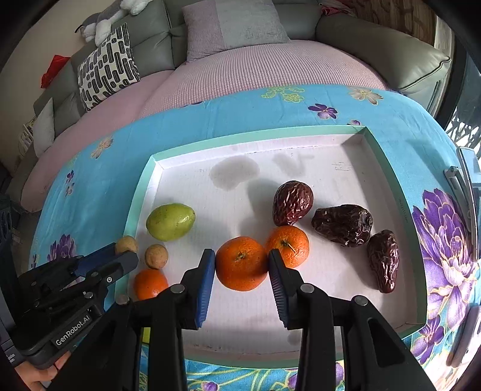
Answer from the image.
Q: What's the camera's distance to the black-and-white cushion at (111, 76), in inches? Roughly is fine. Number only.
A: 21
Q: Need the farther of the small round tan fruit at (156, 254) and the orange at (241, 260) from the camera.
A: small round tan fruit
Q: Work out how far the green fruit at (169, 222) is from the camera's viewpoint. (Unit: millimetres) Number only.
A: 163
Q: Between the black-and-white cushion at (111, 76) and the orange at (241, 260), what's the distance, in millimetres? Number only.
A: 984
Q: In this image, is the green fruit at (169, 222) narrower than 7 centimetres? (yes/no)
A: yes
